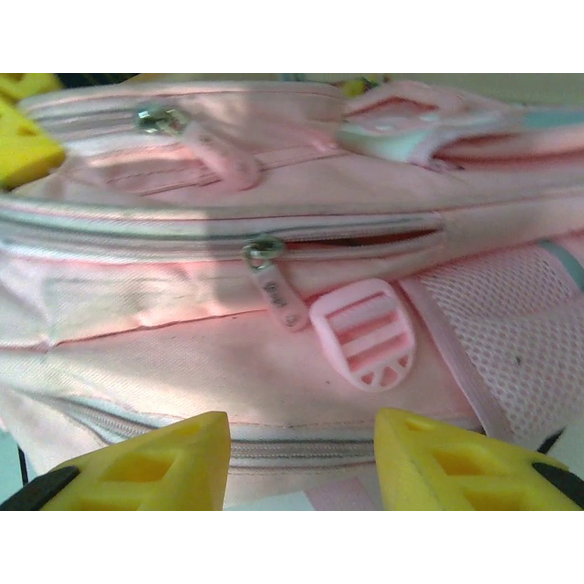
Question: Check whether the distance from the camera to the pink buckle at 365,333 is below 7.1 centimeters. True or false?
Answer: False

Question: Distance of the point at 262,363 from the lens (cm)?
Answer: 13 centimeters

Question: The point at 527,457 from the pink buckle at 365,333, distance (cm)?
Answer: 7 centimeters

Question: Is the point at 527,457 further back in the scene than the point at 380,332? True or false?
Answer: False

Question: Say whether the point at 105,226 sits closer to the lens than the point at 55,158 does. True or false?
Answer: True

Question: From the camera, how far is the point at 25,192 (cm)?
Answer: 13 centimeters

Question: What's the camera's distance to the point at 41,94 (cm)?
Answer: 13 centimeters

